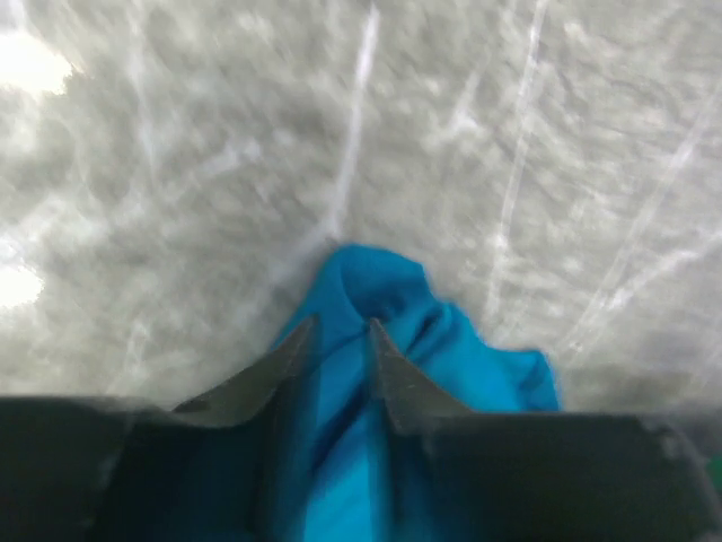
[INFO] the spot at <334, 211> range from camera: 21 cm
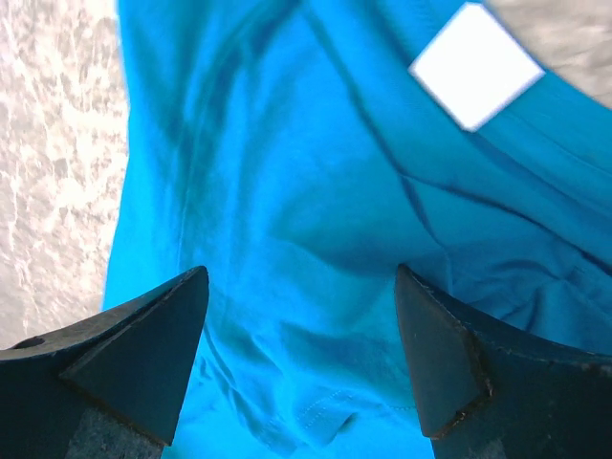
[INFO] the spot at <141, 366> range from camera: 9 cm
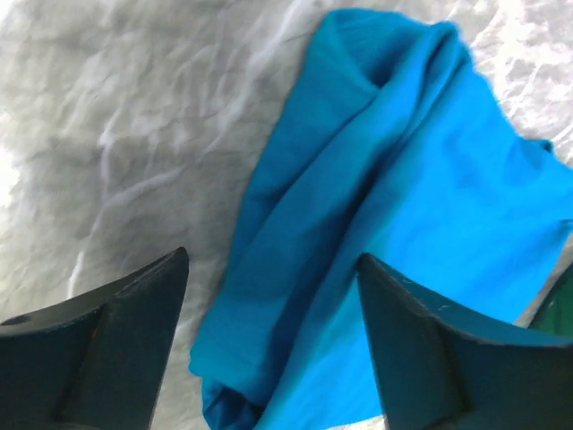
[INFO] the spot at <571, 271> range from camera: 36 cm
